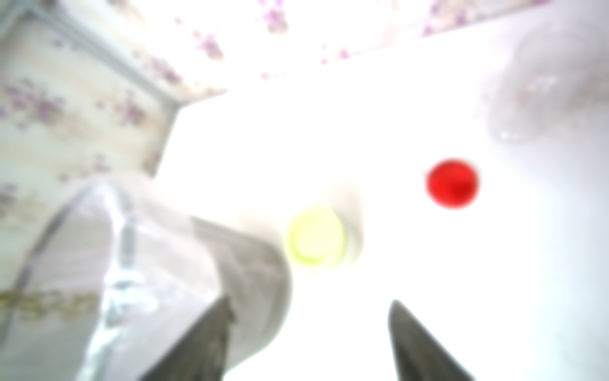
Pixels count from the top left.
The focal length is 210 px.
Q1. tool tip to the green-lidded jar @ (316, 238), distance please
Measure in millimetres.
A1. 182

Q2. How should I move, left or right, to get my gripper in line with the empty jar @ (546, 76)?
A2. right

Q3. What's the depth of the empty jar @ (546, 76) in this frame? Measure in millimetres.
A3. 211

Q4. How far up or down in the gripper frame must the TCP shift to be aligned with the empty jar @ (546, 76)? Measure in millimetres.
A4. 87 up

